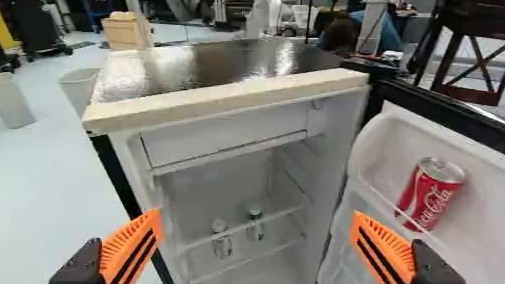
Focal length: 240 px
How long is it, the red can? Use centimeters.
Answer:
approximately 11 cm
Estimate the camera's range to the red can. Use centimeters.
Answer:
approximately 32 cm
